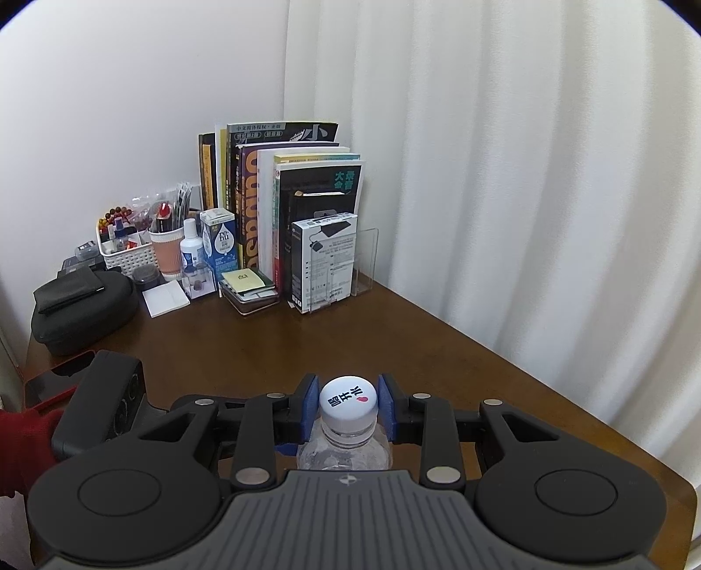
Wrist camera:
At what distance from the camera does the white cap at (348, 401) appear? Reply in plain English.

The white cap at (348, 401) sits 13.1 cm from the camera.

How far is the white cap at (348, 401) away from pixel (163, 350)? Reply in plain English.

The estimated distance from pixel (163, 350) to the white cap at (348, 401) is 41.2 cm.

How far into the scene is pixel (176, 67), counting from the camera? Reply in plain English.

Pixel (176, 67) is at a depth of 52.4 cm.

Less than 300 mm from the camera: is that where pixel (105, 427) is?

Yes

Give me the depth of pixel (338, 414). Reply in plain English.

The camera sees pixel (338, 414) at a depth of 12.7 cm.

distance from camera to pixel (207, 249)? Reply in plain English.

Along the camera's viewing axis, pixel (207, 249) is 54.5 cm out.

